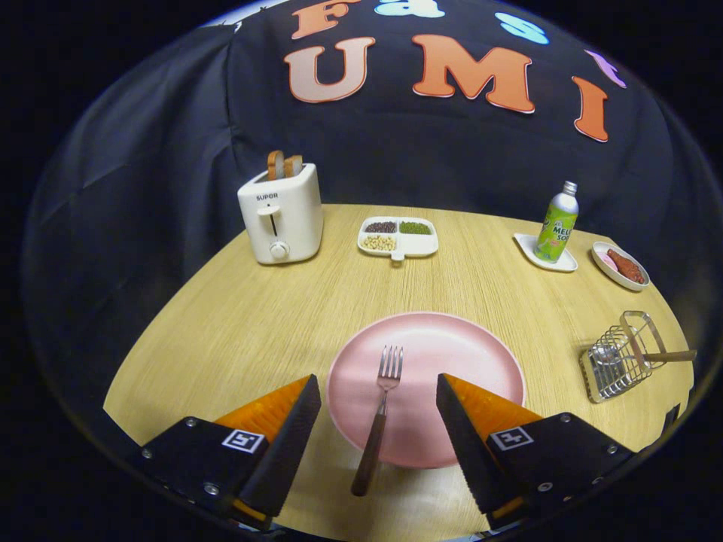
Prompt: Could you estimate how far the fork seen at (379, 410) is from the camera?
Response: approximately 18.7 cm

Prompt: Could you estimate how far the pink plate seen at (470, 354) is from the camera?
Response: approximately 25.0 cm

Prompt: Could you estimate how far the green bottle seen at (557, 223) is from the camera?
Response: approximately 34.5 cm

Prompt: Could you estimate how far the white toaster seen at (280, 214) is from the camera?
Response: approximately 37.1 cm

